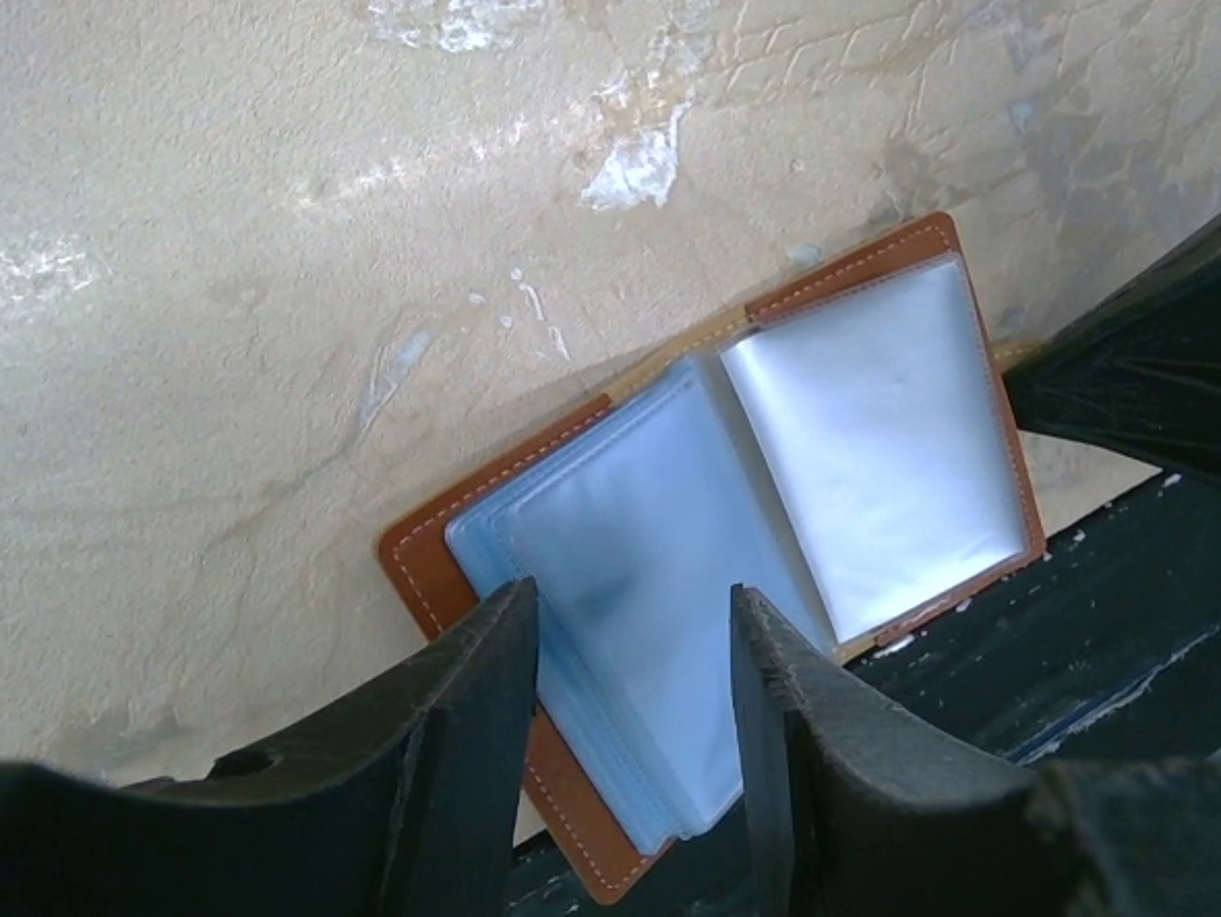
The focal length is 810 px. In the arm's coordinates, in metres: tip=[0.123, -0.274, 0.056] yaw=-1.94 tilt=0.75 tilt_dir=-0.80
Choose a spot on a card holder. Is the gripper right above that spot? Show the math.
Card holder: pixel (421, 564)
Going straight down, the gripper lands at: (595, 565)
Error right in the image ~ -0.034 m
Error up in the image ~ 0.001 m
Image right, in the arm's axes = (cos(yaw), sin(yaw)) = (cos(-1.94), sin(-1.94)) = (-0.361, -0.933)
Image up, in the arm's axes = (-sin(yaw), cos(yaw)) = (0.933, -0.361)
Move = error right * image right + error up * image up = -0.034 * (-0.361, -0.933) + 0.001 * (0.933, -0.361) = (0.013, 0.031) m
Target = tip + move = (0.123, -0.274) + (0.013, 0.031) = (0.136, -0.243) m
Distance to move = sqrt(0.013**2 + 0.031**2) = 0.034 m
Lined up (within 0.02 m)? 0.034 >= 0.02, so no
